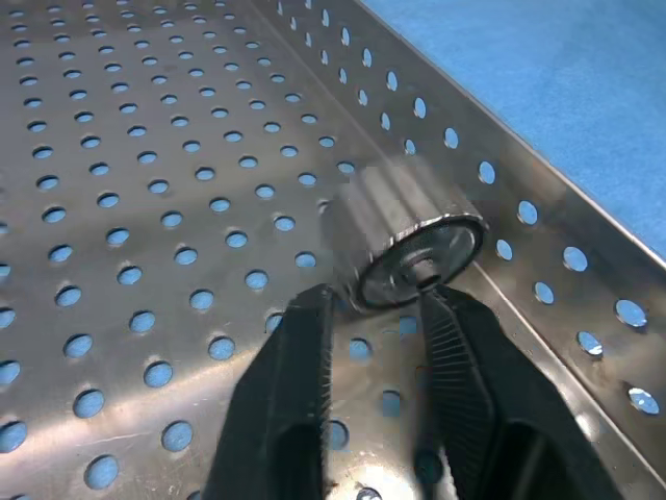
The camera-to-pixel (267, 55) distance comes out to 181 mm.
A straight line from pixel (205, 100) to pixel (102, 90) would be 41 mm long.
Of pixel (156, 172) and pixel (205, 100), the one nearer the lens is pixel (156, 172).
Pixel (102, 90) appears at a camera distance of 161 mm.
